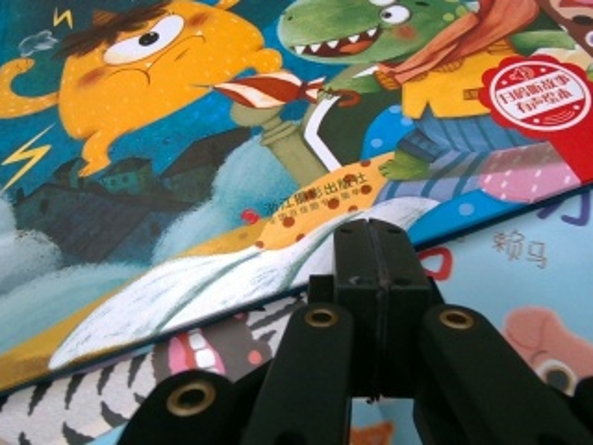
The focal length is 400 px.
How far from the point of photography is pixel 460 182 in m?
0.101

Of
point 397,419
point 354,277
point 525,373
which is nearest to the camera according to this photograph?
point 525,373

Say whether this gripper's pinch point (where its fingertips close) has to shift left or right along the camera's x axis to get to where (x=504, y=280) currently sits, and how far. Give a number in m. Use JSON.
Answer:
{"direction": "right", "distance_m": 0.039}

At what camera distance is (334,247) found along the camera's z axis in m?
0.083

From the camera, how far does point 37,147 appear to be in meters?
0.135

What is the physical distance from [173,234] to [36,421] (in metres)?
0.050

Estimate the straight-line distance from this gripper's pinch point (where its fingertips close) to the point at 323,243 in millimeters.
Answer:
17

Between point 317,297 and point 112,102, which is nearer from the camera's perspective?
point 317,297

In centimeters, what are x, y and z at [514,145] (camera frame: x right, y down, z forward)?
(5.8, -2.1, 10.3)

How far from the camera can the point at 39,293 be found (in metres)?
0.102

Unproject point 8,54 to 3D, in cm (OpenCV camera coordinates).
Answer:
(-11.7, -6.9, 17.3)

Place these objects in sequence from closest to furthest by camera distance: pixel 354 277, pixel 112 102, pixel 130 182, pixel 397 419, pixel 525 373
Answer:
1. pixel 525 373
2. pixel 354 277
3. pixel 397 419
4. pixel 130 182
5. pixel 112 102

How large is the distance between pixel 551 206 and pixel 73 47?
0.187m

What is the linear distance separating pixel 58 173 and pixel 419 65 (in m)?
0.119

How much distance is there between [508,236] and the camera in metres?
0.110

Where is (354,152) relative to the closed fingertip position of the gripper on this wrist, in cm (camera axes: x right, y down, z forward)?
(-0.1, -2.6, 0.1)

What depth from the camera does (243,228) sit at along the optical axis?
0.103 meters

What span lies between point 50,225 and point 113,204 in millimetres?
17

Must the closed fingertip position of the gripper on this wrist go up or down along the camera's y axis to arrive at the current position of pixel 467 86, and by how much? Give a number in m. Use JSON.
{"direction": "up", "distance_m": 0.049}

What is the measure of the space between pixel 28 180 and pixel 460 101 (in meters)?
0.131

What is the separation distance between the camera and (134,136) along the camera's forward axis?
0.131 m

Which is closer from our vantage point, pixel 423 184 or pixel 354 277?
pixel 354 277

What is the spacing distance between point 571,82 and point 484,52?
0.029m

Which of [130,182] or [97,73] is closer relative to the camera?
[130,182]

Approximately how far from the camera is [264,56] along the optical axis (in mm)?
148

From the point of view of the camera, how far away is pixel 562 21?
0.149m

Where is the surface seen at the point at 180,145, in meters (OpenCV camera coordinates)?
(-0.035, -0.023, 0.125)
